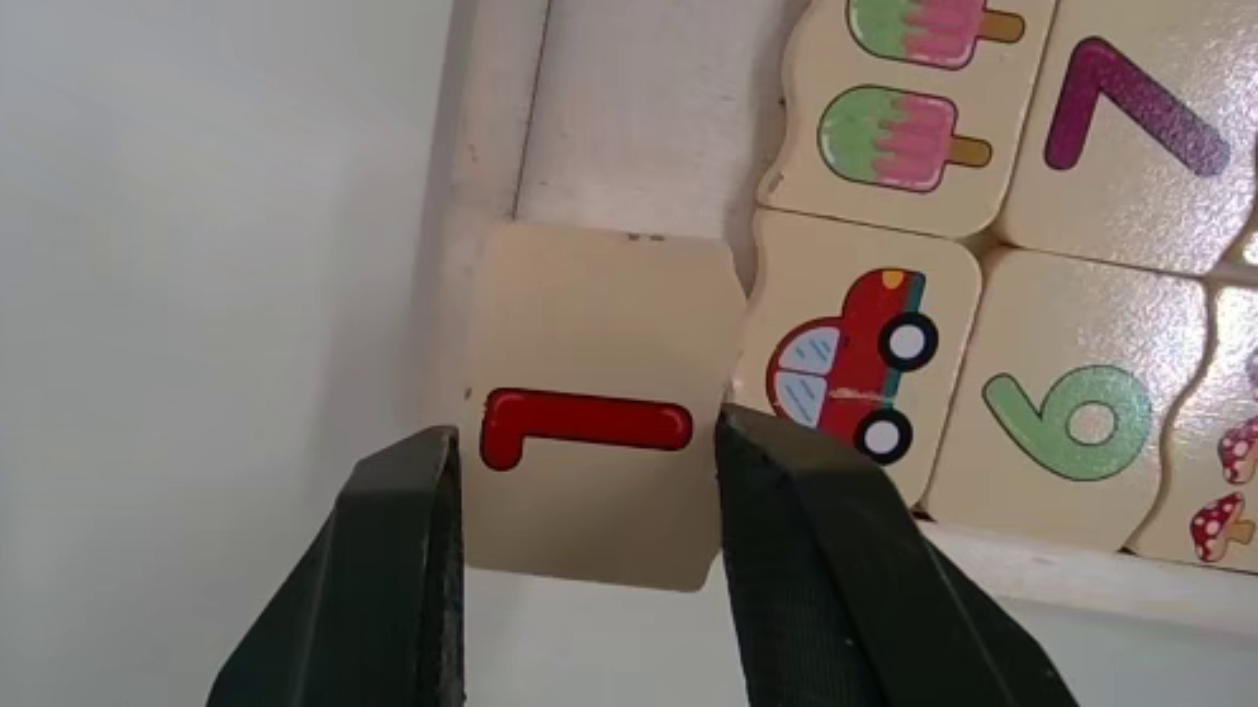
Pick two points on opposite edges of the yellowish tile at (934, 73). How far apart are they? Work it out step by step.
Physical size: about 2.8 cm
Edge pixels: (788, 44), (1030, 93)
Apparent size = sqrt((1030 - 788)^2 + (93 - 44)^2) = 247 px
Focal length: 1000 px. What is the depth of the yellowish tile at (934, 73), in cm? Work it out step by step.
Depth = focal length * physical size / apparent size = 1000 * 2.8 / 247 = 11.3 cm
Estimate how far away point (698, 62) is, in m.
0.114
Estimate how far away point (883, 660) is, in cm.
6.2
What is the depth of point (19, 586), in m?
0.131
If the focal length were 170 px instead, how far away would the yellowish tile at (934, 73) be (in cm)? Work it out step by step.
Depth = focal length * physical size / apparent size = 170 * 2.8 / 247 = 1.9 cm
